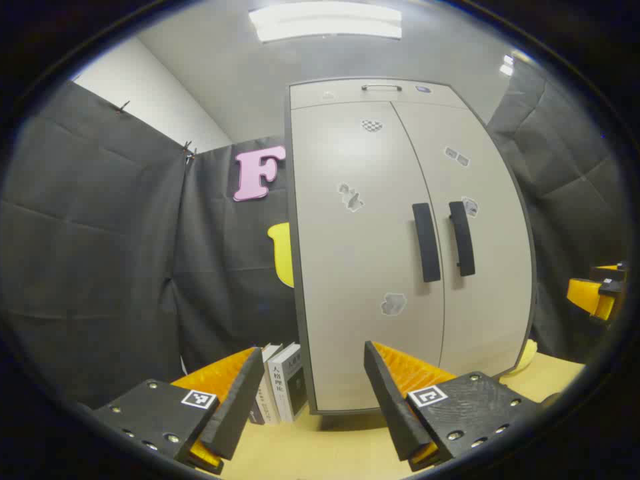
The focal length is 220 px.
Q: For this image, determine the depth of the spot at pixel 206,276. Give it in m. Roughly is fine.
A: 0.88 meters, roughly.
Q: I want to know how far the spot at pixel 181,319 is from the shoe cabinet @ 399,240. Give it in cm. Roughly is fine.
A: I get 101 centimeters.
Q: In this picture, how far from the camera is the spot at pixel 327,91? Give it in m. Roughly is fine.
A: Maybe 0.46 meters.
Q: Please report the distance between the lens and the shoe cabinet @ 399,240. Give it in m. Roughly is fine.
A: 0.36 meters or so.
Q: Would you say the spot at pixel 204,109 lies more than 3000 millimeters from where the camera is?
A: no
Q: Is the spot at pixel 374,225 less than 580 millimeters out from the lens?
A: yes
